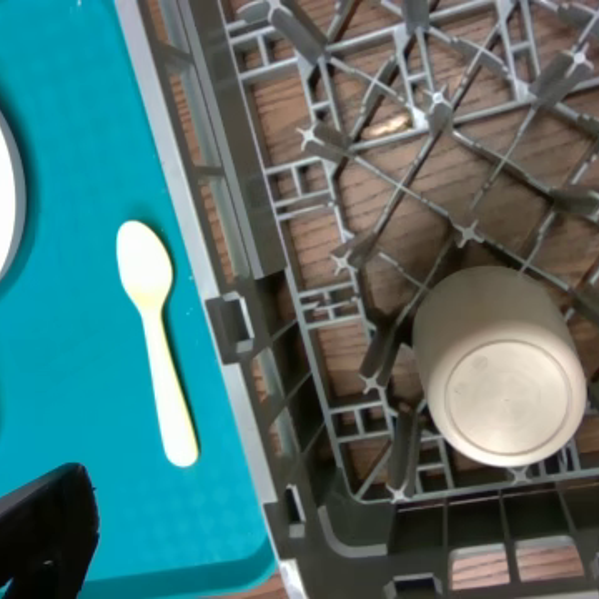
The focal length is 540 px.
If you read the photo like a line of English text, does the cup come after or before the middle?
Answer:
after
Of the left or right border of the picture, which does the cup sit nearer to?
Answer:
right
